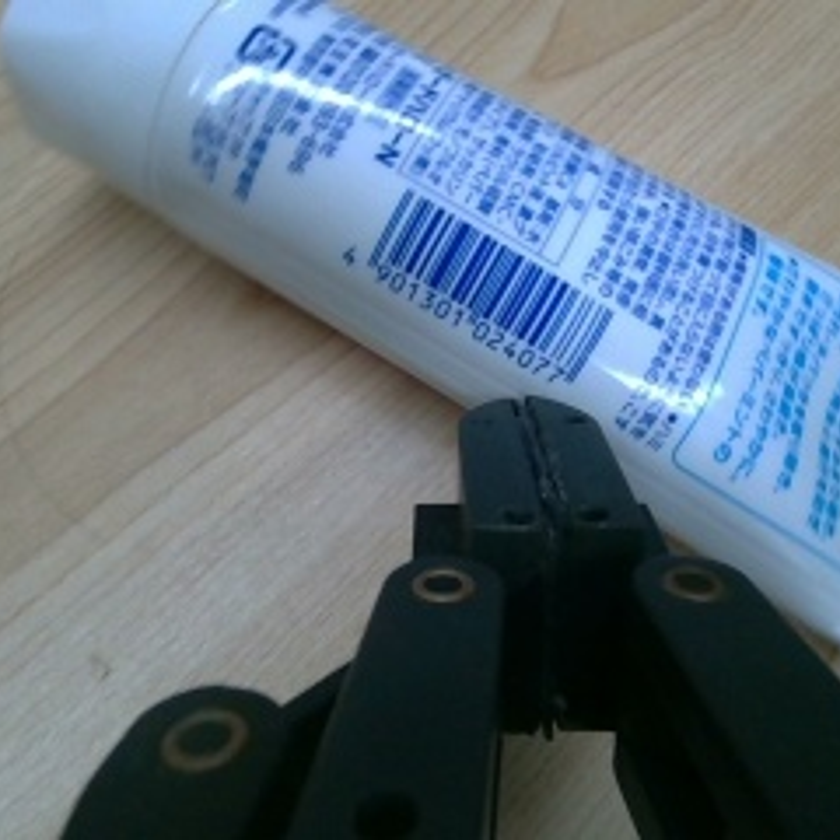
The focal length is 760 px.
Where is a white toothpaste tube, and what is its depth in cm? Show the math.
Position in the image: (530, 271)
Endpoints: (434, 386), (589, 145)
Size in the image = sqrt((589 - 434)^2 + (386 - 145)^2) = 287 px
Actual size: about 4.2 cm
Distance from the camera = focal length * actual size / size in the image = 760 * 4.2 / 287 = 11.1 cm
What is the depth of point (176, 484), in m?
0.12
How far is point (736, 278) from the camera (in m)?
0.11
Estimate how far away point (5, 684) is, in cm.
10.7
